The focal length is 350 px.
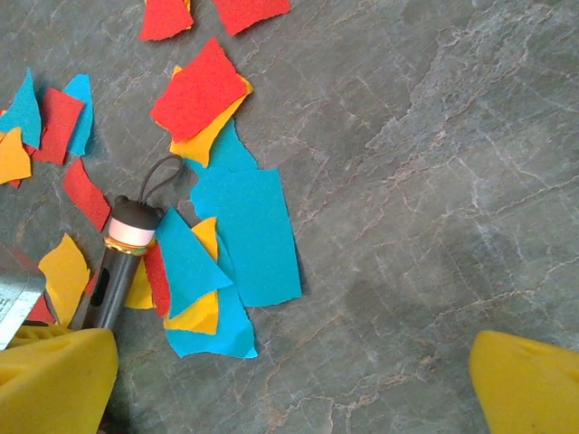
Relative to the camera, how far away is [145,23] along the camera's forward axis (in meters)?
0.27

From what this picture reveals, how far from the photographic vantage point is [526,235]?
0.480 feet

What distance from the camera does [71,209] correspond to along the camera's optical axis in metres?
0.29

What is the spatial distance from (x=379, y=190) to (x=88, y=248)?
22.6 cm

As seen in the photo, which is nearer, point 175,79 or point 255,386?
point 255,386

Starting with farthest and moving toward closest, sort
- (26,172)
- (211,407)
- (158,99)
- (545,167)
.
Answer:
1. (26,172)
2. (158,99)
3. (211,407)
4. (545,167)

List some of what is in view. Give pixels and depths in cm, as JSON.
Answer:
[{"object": "surrounding paper scraps", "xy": [235, 226], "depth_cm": 21.1}]

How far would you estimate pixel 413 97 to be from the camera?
17.4cm

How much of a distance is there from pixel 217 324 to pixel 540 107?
7.67 inches

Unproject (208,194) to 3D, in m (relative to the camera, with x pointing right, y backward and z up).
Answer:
(-0.053, -0.223, 0.012)

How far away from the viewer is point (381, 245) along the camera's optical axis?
0.566ft

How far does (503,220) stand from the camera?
5.93 inches

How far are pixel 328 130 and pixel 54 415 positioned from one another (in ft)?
0.54

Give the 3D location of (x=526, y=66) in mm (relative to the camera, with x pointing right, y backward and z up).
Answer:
(102, -154, 65)

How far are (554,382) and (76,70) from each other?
37.5 cm

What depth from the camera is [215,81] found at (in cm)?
22.7

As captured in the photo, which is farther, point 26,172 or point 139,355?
point 26,172

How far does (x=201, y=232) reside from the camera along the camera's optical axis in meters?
0.22
